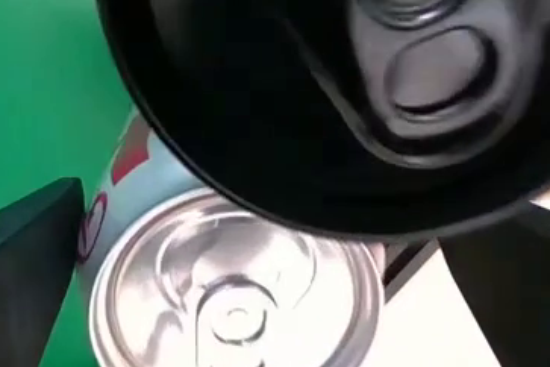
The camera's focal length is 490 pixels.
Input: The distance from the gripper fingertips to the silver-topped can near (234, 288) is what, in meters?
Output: 0.024
